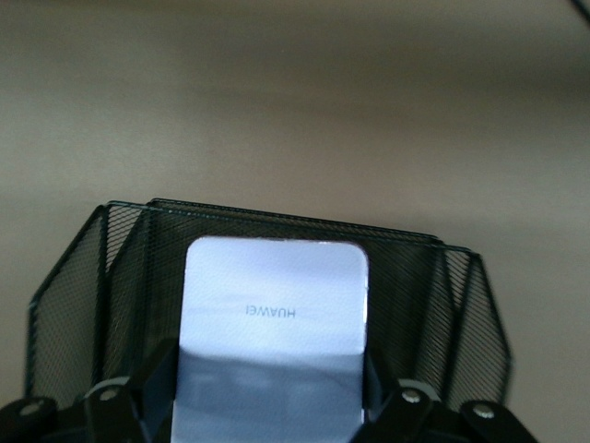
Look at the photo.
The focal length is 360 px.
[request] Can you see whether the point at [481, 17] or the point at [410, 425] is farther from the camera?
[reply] The point at [481, 17].
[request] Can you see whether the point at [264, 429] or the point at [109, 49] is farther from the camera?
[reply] The point at [109, 49].
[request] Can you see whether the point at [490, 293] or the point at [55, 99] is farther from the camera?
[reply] The point at [55, 99].
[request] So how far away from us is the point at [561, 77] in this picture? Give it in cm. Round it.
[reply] 29 centimeters.
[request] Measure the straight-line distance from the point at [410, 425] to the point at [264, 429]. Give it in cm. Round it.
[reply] 6 centimeters.
